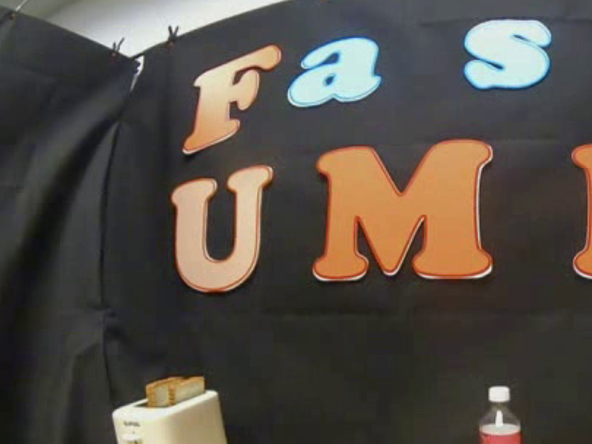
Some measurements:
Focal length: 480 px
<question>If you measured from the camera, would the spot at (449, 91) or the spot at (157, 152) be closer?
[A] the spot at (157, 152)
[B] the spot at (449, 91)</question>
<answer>B</answer>
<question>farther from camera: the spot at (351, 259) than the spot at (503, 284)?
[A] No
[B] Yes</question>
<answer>B</answer>
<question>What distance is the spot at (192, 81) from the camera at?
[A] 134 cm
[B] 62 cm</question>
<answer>A</answer>
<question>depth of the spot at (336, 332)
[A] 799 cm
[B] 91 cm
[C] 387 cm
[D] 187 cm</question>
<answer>B</answer>
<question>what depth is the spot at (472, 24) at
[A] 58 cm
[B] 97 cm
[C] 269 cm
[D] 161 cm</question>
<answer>B</answer>
